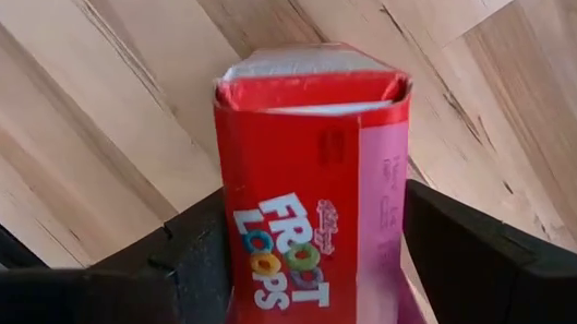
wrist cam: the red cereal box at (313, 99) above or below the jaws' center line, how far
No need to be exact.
0.04 meters up
